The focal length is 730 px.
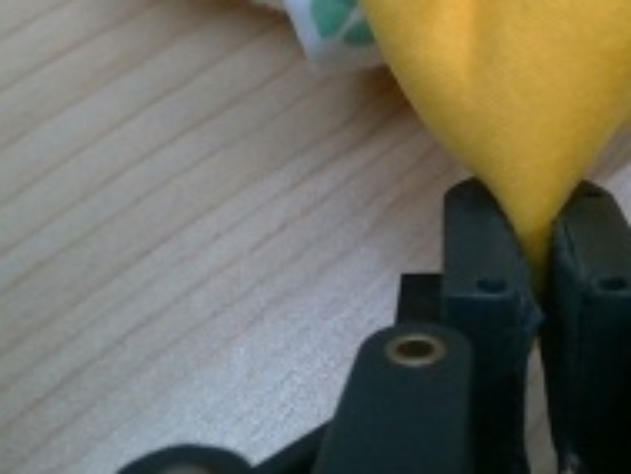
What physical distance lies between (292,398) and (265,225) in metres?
0.030

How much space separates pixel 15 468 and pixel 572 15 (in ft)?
0.340

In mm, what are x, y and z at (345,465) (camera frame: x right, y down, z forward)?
(3, 18, 57)

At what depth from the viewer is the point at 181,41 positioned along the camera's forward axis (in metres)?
0.146

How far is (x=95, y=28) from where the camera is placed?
14.8cm

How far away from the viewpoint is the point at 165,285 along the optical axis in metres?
0.128

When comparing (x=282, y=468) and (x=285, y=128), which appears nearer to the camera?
(x=282, y=468)

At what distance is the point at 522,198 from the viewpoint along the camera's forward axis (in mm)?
89

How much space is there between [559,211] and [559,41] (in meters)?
0.022

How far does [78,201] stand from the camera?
0.444 ft

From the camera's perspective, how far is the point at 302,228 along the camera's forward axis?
0.129 metres

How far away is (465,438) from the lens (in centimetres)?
5.9

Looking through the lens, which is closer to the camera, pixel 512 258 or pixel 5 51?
pixel 512 258

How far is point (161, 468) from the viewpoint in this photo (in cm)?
6.3

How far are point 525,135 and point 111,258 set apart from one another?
7.6 centimetres

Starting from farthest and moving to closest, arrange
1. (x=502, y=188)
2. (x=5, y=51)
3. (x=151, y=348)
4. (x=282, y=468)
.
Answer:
1. (x=5, y=51)
2. (x=151, y=348)
3. (x=502, y=188)
4. (x=282, y=468)

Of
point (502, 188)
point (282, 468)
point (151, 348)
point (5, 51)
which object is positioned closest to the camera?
point (282, 468)

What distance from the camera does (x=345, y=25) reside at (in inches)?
3.96

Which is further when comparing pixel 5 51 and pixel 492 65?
pixel 5 51

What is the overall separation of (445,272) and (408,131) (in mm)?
59

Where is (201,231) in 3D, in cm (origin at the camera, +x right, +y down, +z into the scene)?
(-1.9, -0.1, 13.1)

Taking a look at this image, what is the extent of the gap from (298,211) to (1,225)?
0.050 metres

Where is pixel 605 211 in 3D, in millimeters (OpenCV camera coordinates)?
(37, -3, 88)
